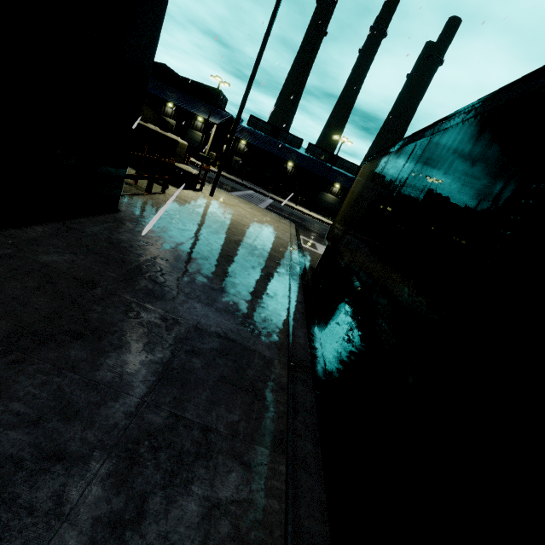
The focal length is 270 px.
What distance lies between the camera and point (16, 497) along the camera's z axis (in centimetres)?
143

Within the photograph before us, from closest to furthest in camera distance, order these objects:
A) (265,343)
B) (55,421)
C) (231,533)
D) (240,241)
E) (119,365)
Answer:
(231,533), (55,421), (119,365), (265,343), (240,241)

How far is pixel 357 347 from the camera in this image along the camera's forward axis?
17.8 ft

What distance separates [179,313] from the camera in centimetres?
350

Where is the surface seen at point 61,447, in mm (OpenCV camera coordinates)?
(-1315, 1091, 1705)

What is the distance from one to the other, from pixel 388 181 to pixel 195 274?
4.08m

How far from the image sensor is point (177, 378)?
2561 mm

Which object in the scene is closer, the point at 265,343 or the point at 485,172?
the point at 485,172

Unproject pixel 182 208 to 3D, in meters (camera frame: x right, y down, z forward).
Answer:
(-2.86, -2.04, 8.70)

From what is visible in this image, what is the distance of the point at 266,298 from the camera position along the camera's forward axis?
505 cm

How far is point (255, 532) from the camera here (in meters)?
1.72

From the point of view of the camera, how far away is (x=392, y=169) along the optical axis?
17.8 feet

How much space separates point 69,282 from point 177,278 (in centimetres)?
145

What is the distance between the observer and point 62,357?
7.41 feet

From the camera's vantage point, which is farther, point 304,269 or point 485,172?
point 304,269

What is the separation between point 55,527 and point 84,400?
2.54 ft

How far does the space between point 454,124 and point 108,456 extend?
16.4 feet

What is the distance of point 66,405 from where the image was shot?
1938 mm

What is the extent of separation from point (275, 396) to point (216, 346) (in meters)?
0.88

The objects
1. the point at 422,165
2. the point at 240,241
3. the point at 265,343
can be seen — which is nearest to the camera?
the point at 265,343

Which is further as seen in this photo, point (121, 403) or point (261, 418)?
point (261, 418)

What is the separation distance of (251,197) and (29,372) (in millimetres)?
23489

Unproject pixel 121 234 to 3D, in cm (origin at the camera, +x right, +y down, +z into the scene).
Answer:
(-273, -68, 494)
